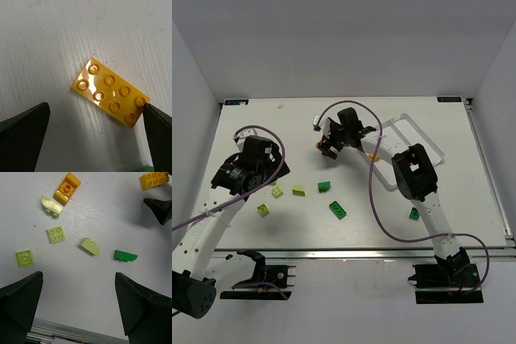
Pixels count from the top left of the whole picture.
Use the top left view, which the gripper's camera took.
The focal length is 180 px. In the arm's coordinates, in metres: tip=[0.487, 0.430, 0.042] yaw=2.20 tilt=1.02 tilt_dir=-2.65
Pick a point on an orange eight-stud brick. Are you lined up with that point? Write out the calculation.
Orange eight-stud brick: at (110, 97)
Spot straight below the gripper: (95, 107)
Error right in the image ~ 0.011 m
Error up in the image ~ 0.008 m
Image right, in the arm's axes = (cos(yaw), sin(yaw)) = (cos(2.20), sin(2.20)) = (-0.589, 0.808)
Image up, in the arm's axes = (-sin(yaw), cos(yaw)) = (-0.808, -0.589)
Move = error right * image right + error up * image up = 0.011 * (-0.589, 0.808) + 0.008 * (-0.808, -0.589) = (-0.013, 0.004) m
Goal = tip + move = (0.487, 0.430) + (-0.013, 0.004) = (0.474, 0.434) m
Distance to move = sqrt((-0.013)**2 + 0.004**2) = 0.014 m
Lined up (within 0.02 m)? 0.014 < 0.02, so yes
